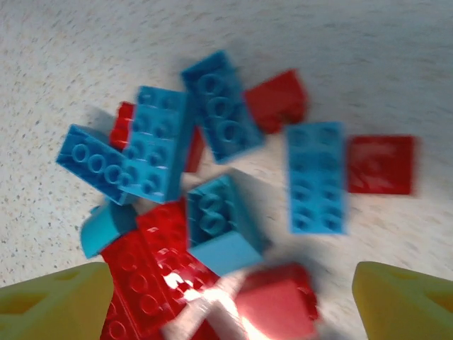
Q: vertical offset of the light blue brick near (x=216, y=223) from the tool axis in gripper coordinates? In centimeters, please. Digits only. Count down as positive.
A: +2.9
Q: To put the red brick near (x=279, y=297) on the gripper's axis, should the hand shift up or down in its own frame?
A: down
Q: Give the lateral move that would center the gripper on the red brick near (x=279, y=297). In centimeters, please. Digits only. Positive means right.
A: +2.7
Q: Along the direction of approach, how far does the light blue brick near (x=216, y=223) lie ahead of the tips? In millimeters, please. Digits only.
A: 69
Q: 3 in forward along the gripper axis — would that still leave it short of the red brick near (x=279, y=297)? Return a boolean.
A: false
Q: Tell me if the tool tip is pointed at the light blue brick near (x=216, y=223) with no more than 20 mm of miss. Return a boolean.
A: false
